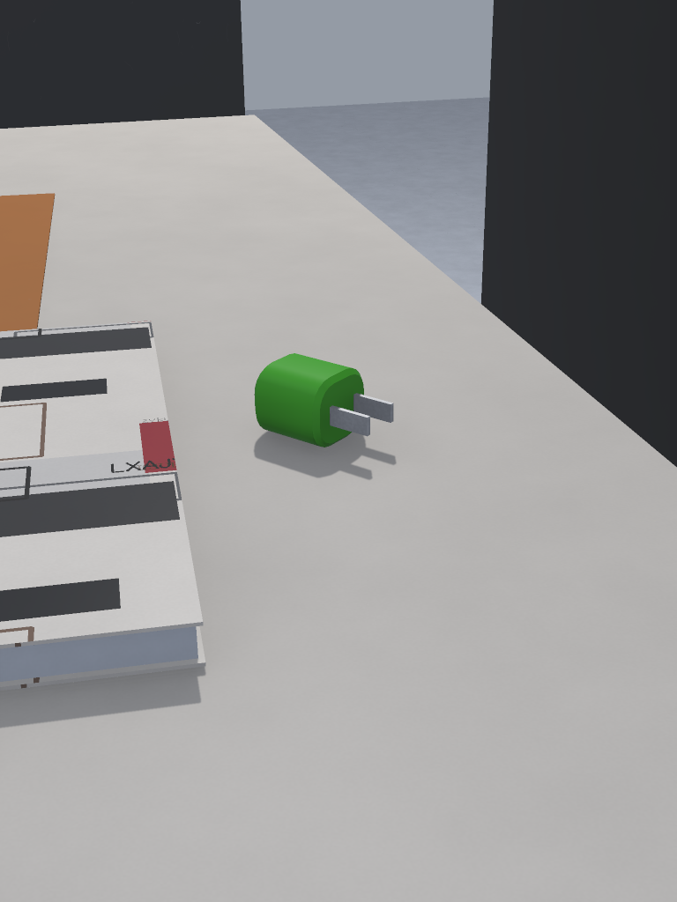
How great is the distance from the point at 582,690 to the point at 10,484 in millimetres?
165

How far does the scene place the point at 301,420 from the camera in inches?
15.00

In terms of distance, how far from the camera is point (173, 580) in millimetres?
290

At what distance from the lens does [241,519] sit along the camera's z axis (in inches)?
13.60

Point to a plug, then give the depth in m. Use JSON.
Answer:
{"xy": [316, 401], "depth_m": 0.376}

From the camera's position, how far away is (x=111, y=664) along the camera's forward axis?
27.6 cm

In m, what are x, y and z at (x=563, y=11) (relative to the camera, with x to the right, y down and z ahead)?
(0.158, -0.310, 0.857)

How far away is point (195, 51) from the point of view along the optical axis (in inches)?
40.19

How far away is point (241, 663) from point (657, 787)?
0.315 feet

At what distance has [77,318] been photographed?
1.665ft

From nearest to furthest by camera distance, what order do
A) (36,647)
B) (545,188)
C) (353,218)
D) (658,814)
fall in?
(658,814) < (36,647) < (353,218) < (545,188)

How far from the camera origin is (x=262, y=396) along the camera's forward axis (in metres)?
0.388

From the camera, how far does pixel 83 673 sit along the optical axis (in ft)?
0.902

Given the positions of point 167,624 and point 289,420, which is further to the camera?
point 289,420

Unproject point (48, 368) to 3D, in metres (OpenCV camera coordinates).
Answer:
(-0.099, -0.028, 0.418)

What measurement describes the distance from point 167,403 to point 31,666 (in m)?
0.164

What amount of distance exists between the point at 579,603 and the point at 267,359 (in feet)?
0.637

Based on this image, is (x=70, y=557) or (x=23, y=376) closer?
(x=70, y=557)
